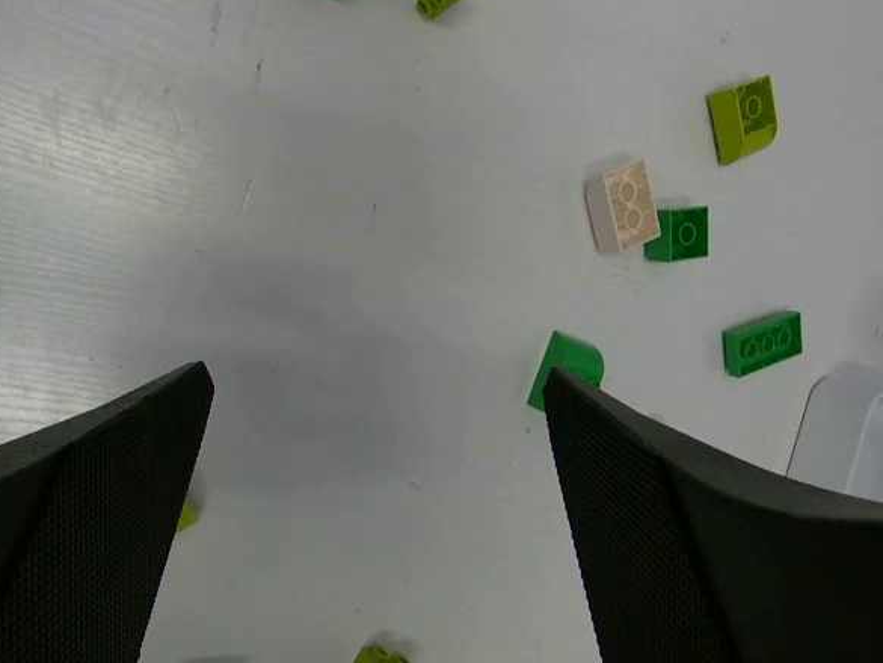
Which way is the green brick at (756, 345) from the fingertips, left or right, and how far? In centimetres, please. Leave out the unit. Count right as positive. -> +25.0
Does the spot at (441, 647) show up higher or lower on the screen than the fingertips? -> lower
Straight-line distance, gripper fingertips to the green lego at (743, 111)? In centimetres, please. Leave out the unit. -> 33.4
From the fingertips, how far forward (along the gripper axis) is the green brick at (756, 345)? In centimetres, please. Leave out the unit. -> 15.6
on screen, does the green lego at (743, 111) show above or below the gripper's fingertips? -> above
